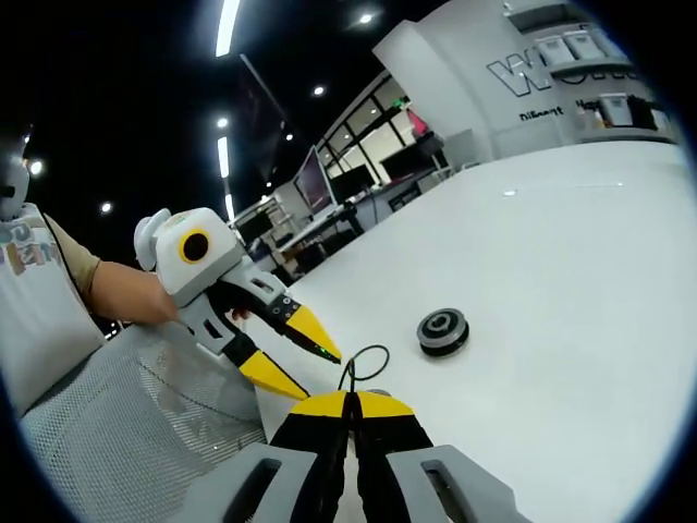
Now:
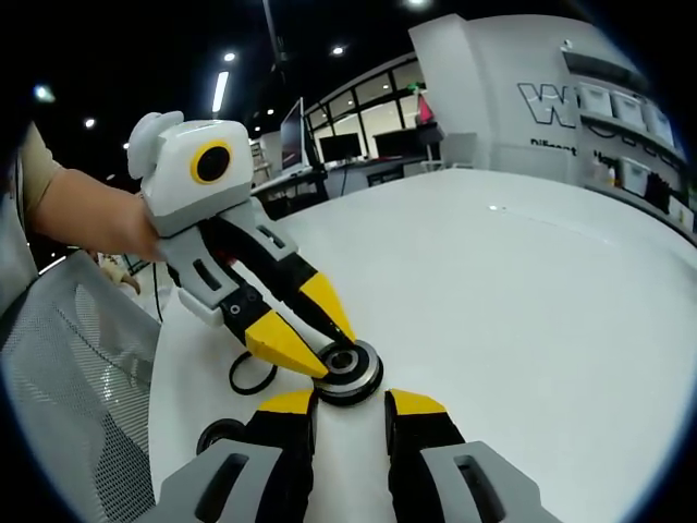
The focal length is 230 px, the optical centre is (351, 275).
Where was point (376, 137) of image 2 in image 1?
[383, 163]
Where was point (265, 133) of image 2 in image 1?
[277, 187]
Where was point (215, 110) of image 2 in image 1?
[224, 176]
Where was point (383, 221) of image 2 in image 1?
[422, 233]
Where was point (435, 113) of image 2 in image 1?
[427, 123]
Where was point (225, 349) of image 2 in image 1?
hidden
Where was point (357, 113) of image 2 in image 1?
[357, 145]
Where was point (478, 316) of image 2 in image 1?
[516, 272]
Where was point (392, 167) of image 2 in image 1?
[408, 186]
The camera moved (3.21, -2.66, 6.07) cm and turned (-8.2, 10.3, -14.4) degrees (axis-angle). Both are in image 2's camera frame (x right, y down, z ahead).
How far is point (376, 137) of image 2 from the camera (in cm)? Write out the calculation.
Same point in image 1: (383, 163)
Lens distortion: too large to triangulate
Depth by eye ≈ 288.2 cm
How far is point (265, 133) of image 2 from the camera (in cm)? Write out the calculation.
Same point in image 1: (277, 187)
Lens distortion: too large to triangulate
Depth by eye ≈ 392.0 cm
